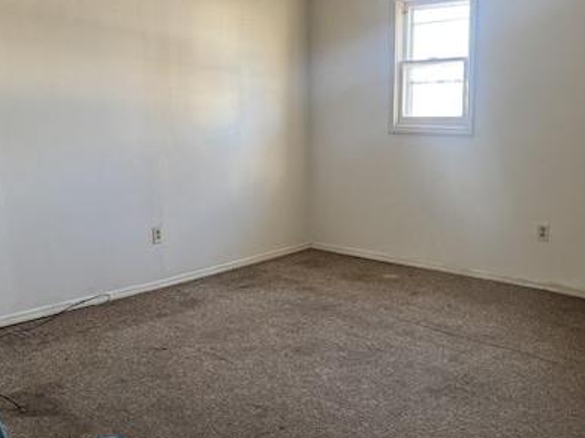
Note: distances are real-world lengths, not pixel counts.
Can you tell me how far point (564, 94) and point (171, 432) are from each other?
3277mm

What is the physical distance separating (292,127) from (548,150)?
7.00ft

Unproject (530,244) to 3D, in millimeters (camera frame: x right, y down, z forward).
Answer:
(1689, 179, 4498)

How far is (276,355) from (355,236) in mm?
2268

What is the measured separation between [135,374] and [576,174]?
10.1ft

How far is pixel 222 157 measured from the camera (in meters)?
4.92

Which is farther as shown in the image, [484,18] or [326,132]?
[326,132]

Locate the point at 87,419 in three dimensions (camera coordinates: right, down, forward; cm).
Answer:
(-90, 88, 273)

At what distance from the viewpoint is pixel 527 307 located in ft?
13.6

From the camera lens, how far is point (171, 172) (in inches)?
180

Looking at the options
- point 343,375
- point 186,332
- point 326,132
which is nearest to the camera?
point 343,375

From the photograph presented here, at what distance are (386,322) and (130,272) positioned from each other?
184 centimetres

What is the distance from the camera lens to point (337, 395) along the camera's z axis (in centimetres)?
296

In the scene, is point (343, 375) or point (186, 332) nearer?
point (343, 375)

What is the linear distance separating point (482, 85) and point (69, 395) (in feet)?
11.2

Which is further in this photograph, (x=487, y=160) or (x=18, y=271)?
(x=487, y=160)

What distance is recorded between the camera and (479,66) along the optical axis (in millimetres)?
4534

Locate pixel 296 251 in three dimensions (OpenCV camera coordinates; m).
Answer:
(0.04, 0.30, 5.69)

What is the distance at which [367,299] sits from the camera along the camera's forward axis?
4339mm

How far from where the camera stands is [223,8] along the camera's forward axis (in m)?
4.75

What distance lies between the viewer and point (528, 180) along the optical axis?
4433 millimetres

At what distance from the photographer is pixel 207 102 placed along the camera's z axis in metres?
4.74

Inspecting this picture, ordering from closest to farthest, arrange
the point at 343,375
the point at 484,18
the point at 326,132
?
the point at 343,375 < the point at 484,18 < the point at 326,132
